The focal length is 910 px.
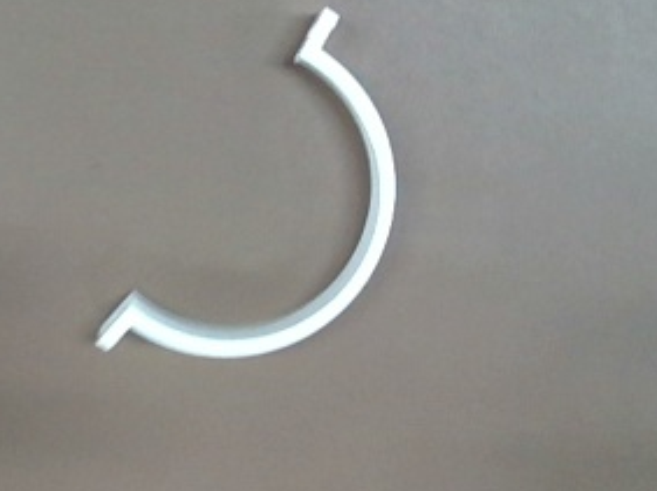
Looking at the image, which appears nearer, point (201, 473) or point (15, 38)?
point (15, 38)

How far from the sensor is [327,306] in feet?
1.488

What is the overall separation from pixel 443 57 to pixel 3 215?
0.233 meters

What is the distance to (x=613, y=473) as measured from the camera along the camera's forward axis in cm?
51.4

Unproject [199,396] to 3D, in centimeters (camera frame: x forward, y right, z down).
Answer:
(46.8, -6.8, 8.0)

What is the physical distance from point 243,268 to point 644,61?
22.5 centimetres

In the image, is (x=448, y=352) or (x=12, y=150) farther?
(x=448, y=352)

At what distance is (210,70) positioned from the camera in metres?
0.445

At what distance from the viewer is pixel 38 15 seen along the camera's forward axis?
16.79 inches

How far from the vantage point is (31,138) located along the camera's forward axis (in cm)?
43.4

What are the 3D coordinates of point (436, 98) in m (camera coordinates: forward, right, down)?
(0.466, 0.052, -0.073)

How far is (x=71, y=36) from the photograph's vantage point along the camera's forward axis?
0.431 m

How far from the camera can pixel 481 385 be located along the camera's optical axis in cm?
49.3

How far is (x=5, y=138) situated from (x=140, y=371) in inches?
5.39

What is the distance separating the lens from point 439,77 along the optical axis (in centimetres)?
46.5

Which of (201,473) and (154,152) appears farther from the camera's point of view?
(201,473)

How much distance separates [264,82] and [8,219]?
0.476 feet

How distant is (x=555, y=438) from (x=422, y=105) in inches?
7.62

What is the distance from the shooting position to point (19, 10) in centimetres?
42.4

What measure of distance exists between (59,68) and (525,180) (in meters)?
0.241

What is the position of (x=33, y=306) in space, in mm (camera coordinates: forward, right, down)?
(446, -151, 31)
